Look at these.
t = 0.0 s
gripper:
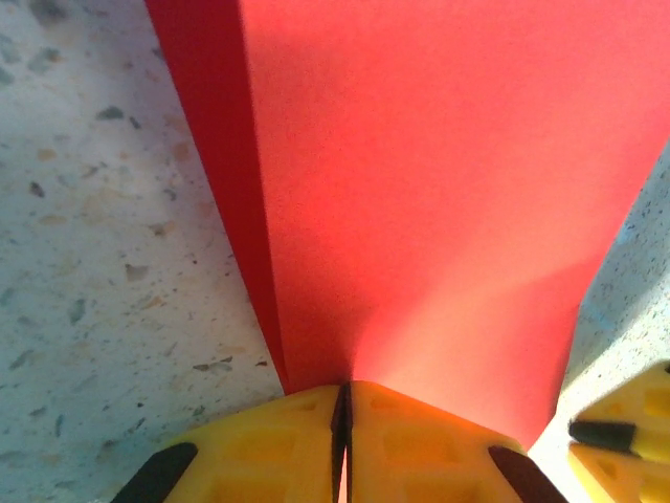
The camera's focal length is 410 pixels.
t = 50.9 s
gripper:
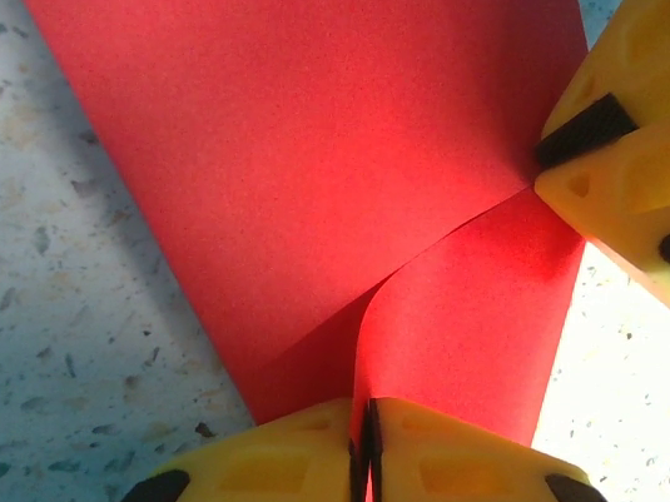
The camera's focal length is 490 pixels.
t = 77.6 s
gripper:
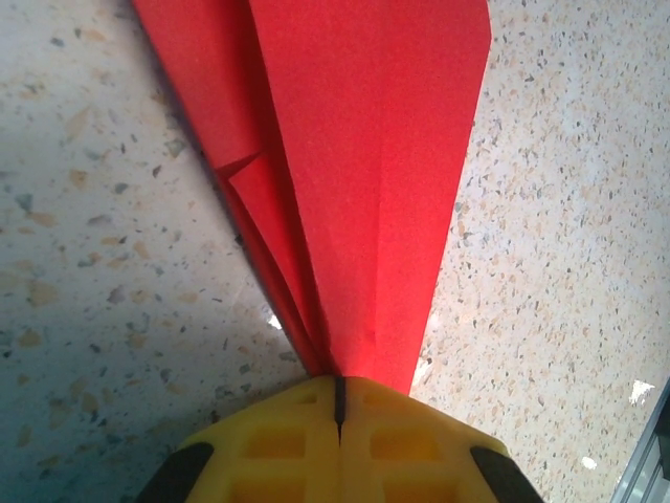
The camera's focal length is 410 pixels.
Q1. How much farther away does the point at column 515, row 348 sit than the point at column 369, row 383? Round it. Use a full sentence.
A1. The distance from the camera to the point at column 515, row 348 exceeds that to the point at column 369, row 383 by 0.06m.

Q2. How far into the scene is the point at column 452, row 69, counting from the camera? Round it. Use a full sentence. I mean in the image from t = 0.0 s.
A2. From the lens, the point at column 452, row 69 is about 0.07m away.

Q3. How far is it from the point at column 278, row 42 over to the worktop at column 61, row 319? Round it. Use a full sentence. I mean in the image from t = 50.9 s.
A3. The distance separating the point at column 278, row 42 and the worktop at column 61, row 319 is roughly 0.05m.

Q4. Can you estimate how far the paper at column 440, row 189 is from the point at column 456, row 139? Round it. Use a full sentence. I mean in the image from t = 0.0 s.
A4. As the crow flies, the point at column 456, row 139 to the paper at column 440, row 189 is 0.01m.

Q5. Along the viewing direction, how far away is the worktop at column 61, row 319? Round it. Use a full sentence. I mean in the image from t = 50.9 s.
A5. Measured from the camera, the worktop at column 61, row 319 is 0.07m away.

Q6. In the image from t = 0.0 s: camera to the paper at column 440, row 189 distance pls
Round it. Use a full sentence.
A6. From where the picture was taken, the paper at column 440, row 189 is about 0.08m away.

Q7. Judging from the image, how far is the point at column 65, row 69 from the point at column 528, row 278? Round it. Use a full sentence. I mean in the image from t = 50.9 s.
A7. Going straight from the point at column 65, row 69 to the point at column 528, row 278 covers 0.09m.

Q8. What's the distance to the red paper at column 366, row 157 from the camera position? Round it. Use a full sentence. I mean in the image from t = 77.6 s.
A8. The photo places the red paper at column 366, row 157 at a depth of 0.09m.

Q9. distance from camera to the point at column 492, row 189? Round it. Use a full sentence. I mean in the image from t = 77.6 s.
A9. The distance between the lens and the point at column 492, row 189 is 0.13m.

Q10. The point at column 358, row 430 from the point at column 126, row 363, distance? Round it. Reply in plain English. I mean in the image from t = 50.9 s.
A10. Straight-line distance, the point at column 358, row 430 to the point at column 126, row 363: 0.04m.

